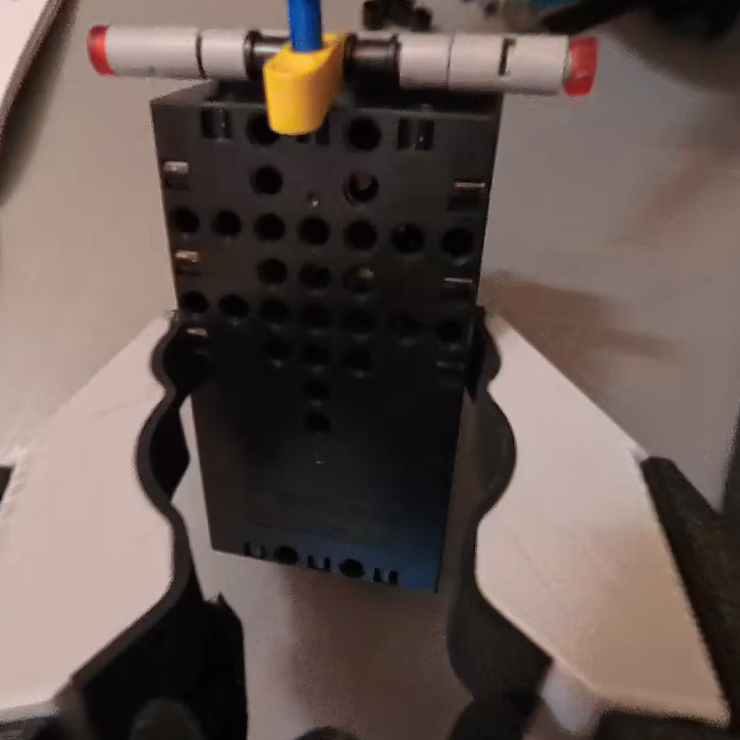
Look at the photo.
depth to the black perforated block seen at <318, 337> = 119 millimetres
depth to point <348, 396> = 125 millimetres
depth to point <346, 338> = 119 millimetres
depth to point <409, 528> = 138 millimetres
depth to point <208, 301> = 120 millimetres
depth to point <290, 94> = 92 millimetres
